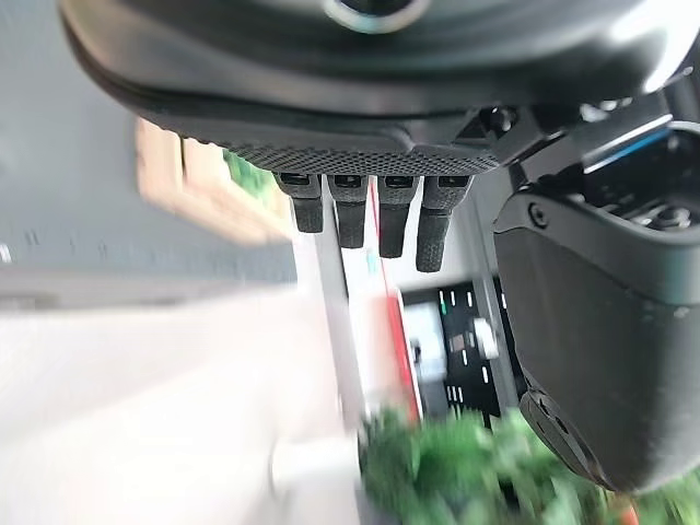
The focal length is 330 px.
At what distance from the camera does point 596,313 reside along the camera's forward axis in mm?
60

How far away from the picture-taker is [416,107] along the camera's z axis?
51mm

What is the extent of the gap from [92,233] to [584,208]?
55.0 centimetres

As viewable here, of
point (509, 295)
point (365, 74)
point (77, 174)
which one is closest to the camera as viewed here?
point (365, 74)

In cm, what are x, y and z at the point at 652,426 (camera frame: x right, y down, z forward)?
(5.2, 2.8, 6.1)

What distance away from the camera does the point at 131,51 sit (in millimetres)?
47

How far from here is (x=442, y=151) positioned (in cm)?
8.1

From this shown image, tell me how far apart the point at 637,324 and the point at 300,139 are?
65mm

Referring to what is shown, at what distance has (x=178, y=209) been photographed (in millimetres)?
577

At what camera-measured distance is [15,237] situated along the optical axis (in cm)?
34.0

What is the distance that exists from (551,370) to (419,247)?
0.326 feet

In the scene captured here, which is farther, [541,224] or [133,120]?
[133,120]

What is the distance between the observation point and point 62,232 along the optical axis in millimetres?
396

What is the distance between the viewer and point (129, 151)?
52.4cm

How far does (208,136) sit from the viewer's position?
62 millimetres

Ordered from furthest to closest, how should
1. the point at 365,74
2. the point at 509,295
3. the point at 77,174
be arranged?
1. the point at 77,174
2. the point at 509,295
3. the point at 365,74

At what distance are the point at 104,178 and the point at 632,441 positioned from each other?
0.611m

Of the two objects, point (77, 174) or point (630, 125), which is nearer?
point (630, 125)

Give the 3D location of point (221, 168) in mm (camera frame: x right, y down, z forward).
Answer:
(-221, -159, 504)

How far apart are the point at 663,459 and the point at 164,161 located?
605mm

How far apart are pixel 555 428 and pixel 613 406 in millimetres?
26

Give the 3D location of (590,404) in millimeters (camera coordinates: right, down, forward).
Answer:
(47, 28, 72)
